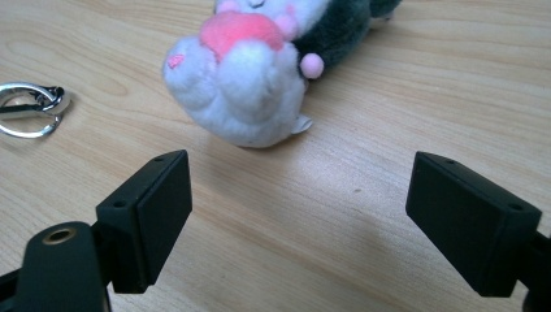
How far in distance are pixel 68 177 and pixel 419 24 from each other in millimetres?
208

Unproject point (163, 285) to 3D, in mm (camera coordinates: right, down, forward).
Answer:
(-45, 53, 114)

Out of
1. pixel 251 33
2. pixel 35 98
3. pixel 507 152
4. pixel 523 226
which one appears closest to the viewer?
pixel 523 226

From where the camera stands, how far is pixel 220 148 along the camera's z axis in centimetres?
13.9

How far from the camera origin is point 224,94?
100 mm

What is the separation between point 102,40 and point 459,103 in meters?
0.212

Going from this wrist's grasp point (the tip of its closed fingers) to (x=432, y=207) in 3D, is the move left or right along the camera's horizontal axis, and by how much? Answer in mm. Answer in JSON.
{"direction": "right", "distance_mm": 38}

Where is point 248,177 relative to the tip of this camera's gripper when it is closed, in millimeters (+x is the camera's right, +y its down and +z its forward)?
(-21, 4, 19)

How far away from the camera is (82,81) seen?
16.5 centimetres

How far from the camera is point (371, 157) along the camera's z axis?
0.431ft

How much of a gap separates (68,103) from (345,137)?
150 millimetres

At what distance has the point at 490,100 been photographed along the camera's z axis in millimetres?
140

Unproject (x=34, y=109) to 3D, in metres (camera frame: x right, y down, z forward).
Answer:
(-0.126, -0.024, 0.147)

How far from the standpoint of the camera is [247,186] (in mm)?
130

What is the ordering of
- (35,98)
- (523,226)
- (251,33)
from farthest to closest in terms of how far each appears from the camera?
(35,98) > (251,33) > (523,226)

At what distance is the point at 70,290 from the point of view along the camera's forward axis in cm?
4.7

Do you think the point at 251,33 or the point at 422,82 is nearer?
the point at 251,33

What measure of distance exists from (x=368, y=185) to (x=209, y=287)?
0.261 ft

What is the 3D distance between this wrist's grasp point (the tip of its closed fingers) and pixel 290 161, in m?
0.022

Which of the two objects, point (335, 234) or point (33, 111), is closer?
point (335, 234)

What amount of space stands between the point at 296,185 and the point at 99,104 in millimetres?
120

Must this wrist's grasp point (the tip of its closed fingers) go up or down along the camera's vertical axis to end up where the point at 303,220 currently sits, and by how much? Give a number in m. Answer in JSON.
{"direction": "down", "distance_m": 0.021}

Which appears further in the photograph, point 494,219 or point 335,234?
point 335,234

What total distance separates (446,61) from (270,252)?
0.136m

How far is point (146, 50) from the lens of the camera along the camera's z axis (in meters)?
0.172

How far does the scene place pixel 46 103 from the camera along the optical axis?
5.92 inches

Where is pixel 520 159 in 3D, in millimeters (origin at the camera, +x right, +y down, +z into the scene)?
(110, 2, 126)
